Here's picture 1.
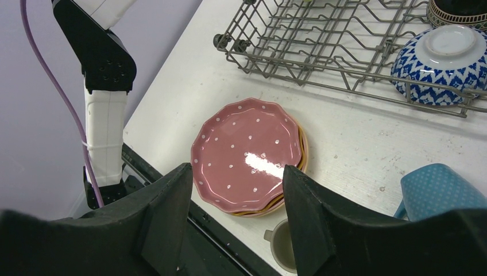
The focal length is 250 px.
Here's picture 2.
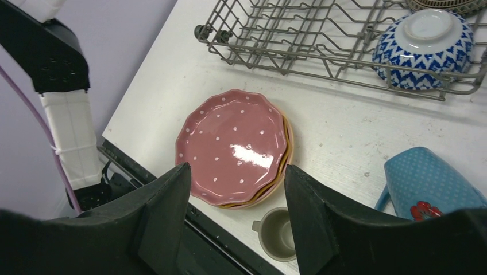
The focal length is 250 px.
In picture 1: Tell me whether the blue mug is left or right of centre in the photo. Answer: Right
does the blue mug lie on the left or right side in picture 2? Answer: Right
